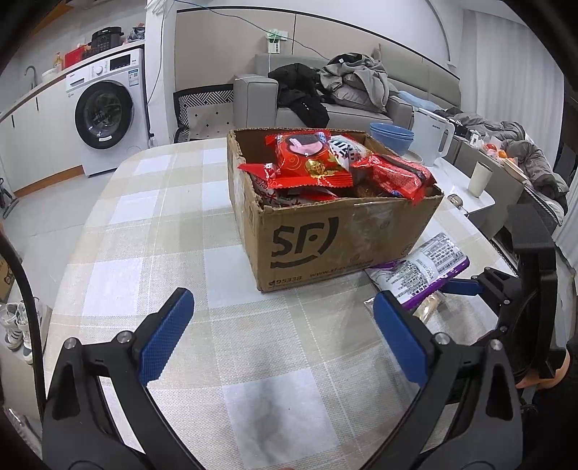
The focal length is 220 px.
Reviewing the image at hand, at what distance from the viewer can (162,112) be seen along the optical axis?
1.609m

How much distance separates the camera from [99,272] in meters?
0.263

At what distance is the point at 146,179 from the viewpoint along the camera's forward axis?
0.460 metres

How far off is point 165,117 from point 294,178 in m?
2.058

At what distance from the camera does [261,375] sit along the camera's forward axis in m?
0.197

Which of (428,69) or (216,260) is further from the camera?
(428,69)

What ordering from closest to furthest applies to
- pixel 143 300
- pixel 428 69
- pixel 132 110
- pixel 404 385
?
pixel 404 385 → pixel 143 300 → pixel 132 110 → pixel 428 69

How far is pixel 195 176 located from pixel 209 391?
440 millimetres

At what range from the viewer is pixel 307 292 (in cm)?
28.4

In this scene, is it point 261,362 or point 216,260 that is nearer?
point 261,362

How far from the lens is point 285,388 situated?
18.7 centimetres

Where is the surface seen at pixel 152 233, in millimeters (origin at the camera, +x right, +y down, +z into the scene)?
(-227, 6, 336)

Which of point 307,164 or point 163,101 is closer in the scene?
point 307,164

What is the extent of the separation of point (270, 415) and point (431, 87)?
427.5 cm

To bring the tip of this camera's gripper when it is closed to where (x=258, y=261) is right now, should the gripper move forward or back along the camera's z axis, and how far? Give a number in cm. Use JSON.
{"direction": "forward", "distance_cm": 10.0}

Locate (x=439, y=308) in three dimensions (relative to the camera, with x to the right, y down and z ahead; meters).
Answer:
(0.230, 0.117, 0.256)

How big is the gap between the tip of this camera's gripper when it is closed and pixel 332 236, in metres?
0.115

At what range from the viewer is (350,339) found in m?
0.232

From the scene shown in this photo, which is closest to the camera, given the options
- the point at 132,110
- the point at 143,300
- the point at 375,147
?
the point at 143,300

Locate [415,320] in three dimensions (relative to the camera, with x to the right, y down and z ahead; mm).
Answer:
(59, 41, 81)

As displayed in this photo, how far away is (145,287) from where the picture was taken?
0.259 meters

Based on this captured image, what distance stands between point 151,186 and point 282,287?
383 millimetres

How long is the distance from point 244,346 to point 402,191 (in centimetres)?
25.9

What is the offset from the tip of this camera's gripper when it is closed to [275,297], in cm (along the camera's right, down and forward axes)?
(-1.2, 5.2, 14.4)

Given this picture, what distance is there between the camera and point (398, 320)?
0.281 ft

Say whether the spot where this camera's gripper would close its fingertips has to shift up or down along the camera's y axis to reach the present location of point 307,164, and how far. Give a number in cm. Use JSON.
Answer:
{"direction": "up", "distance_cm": 10.6}

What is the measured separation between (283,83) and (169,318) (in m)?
2.097
